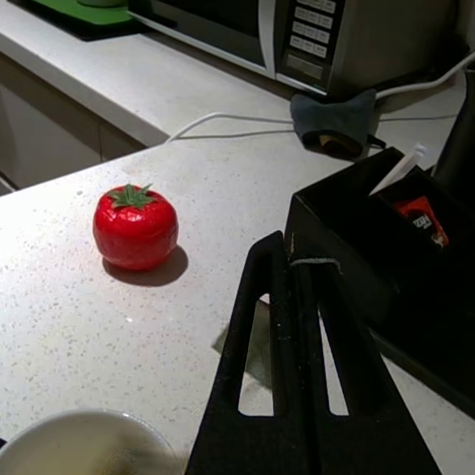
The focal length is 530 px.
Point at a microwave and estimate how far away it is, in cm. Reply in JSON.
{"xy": [336, 36], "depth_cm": 72.6}
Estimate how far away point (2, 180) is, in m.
1.341
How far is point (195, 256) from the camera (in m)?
0.524
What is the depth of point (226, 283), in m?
0.498
